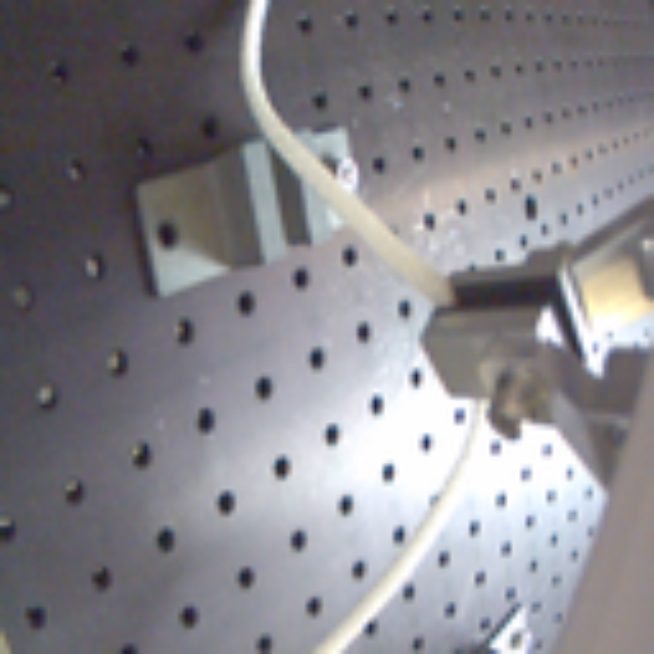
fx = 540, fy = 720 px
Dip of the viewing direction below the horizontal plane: 55 degrees
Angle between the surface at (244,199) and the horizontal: 88 degrees
